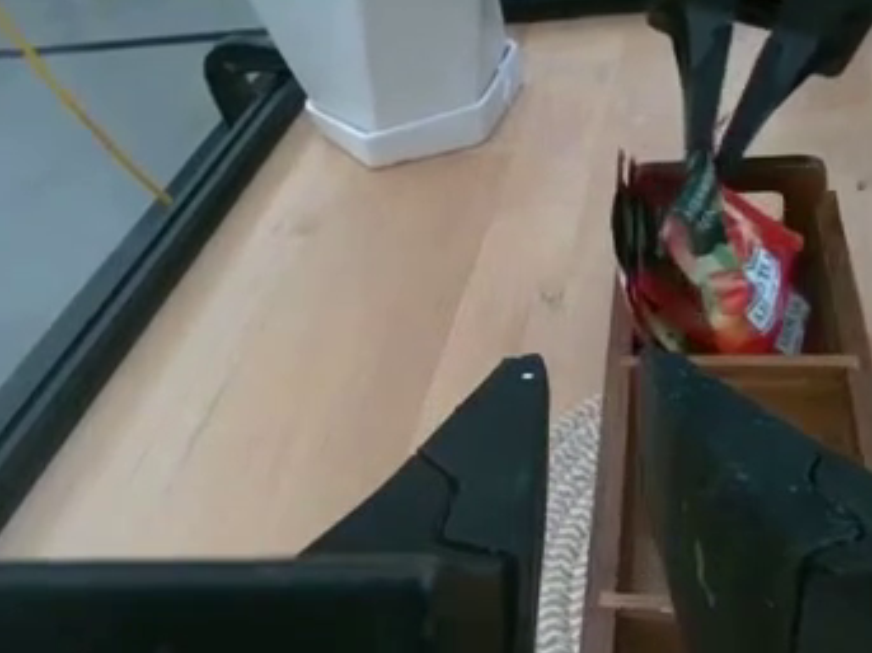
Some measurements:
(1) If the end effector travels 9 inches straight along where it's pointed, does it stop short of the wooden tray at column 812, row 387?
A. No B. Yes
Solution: A.
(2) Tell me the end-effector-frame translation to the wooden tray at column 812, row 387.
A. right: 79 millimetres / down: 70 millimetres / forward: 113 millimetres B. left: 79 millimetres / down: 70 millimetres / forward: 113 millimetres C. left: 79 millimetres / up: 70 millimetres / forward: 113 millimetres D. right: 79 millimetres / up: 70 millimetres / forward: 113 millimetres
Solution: A.
